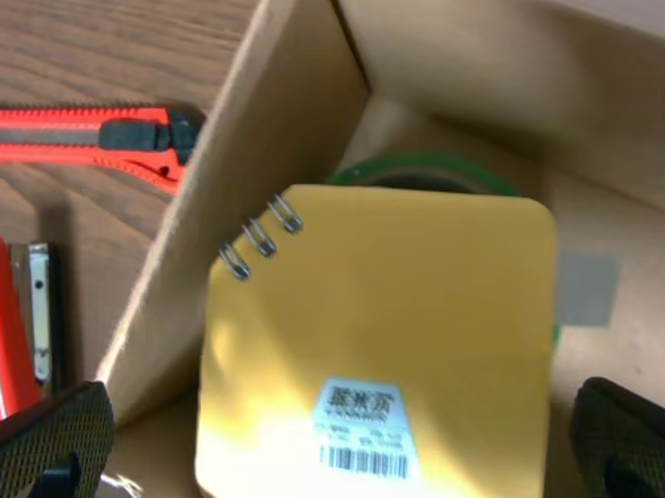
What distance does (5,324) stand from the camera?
0.652 ft

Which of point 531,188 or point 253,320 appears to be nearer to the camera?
point 253,320

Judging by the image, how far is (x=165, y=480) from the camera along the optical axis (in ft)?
0.405

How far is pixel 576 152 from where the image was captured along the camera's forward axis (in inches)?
6.54

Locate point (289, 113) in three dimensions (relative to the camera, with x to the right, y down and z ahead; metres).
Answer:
(-0.012, -0.039, 0.138)

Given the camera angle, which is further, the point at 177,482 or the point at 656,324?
the point at 656,324

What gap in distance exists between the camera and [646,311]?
178 mm

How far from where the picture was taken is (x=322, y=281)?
0.375 ft

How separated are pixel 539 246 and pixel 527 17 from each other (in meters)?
0.053

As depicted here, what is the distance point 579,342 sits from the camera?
0.601 feet

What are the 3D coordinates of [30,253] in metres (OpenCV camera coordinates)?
(-0.148, 0.002, 0.237)

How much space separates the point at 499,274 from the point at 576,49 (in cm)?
5.7

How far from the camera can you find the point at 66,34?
0.241 meters

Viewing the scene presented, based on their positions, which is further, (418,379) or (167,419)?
(167,419)

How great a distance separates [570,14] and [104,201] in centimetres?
20.9

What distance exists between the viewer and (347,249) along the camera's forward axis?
11.4 cm

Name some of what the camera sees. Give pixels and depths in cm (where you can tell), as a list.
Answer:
- spiral notepad (380, 363): 10.9 cm
- tape roll (411, 174)

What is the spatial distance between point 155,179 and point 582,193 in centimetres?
18.0
